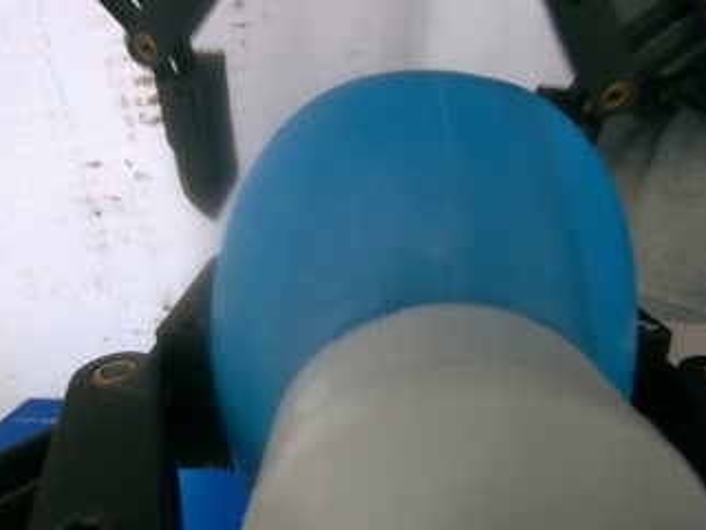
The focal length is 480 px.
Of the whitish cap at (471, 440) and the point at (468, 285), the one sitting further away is the point at (468, 285).
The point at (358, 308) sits seventy-six millimetres from the camera.
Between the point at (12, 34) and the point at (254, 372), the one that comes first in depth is the point at (254, 372).
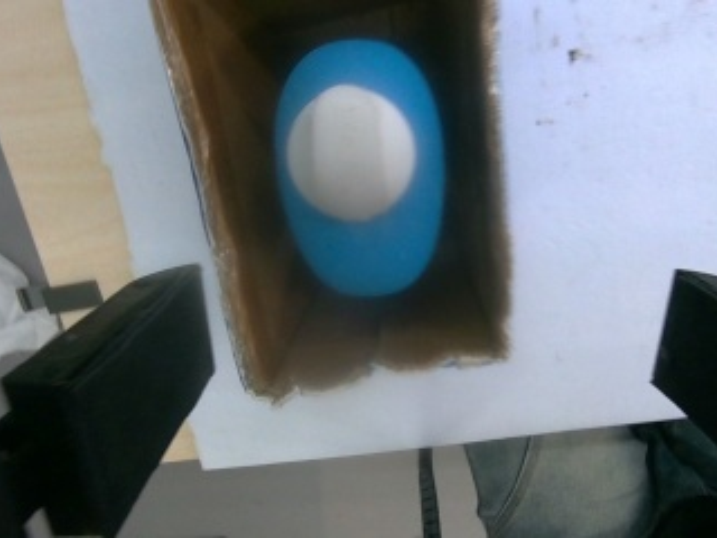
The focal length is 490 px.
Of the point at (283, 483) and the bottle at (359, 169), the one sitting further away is the point at (283, 483).
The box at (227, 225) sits one hundred seventy millimetres from the camera.
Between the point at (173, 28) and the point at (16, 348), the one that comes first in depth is the point at (173, 28).
